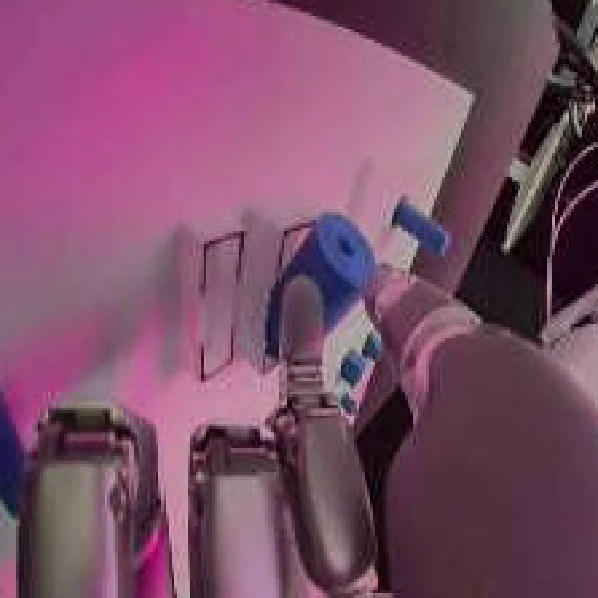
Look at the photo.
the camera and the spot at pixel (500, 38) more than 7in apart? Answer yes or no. Yes.
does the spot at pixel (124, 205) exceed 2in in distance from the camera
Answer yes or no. Yes.
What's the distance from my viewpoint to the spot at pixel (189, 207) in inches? 5
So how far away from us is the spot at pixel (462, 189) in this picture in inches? 16
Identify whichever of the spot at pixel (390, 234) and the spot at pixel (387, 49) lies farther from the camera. spot at pixel (390, 234)
